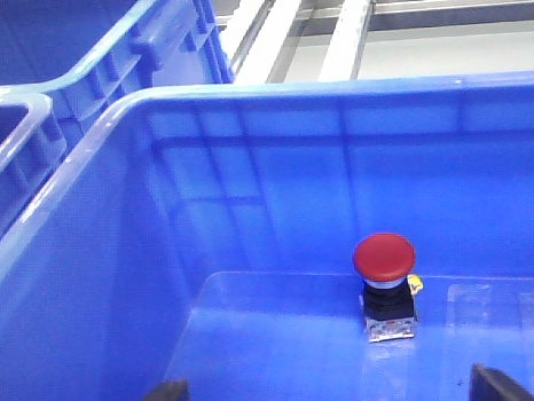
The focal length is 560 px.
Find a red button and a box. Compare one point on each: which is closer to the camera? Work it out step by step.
Red button: at (385, 254), depth ≈ 34.0 cm
Box: at (185, 249), depth ≈ 41.4 cm
Comparison: 34.0 < 41.4
Closer to the camera: red button
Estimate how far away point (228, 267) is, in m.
0.447
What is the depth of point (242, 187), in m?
0.384
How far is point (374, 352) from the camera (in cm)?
38.1
